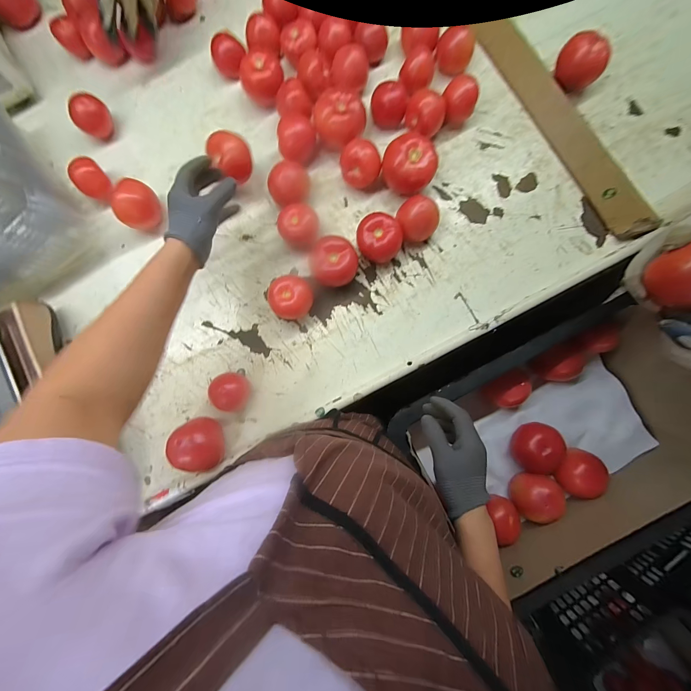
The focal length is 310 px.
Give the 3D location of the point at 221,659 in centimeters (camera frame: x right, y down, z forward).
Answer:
(-4.4, 11.0, 10.8)

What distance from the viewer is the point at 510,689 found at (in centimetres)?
16.3

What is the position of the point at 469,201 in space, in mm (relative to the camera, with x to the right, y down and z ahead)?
(217, -253, 537)

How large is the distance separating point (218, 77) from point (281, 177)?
0.267 m

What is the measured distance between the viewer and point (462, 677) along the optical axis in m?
0.152

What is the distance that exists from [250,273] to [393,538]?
472mm

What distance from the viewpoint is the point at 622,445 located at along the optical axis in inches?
23.48

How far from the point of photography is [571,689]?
89.3cm

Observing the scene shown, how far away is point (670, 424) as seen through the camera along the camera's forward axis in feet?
1.757

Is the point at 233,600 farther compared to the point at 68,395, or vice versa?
the point at 68,395

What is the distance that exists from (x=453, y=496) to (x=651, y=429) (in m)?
0.511

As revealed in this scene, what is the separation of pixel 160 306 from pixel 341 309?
26.9 centimetres

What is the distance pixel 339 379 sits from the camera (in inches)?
20.13

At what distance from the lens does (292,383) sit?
514mm

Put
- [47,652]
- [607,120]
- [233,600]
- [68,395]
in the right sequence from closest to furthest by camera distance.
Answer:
1. [47,652]
2. [233,600]
3. [68,395]
4. [607,120]

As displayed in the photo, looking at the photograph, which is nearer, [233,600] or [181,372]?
[233,600]

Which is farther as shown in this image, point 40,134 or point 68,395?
point 40,134

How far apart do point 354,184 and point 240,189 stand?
200mm

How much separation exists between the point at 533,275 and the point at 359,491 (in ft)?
1.624

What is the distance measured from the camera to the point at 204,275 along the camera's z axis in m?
0.532

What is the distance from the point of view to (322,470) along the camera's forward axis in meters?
0.201

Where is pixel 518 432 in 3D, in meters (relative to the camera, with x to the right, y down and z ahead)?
(0.332, 0.167, 0.586)

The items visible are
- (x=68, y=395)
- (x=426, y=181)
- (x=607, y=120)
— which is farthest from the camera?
(x=607, y=120)
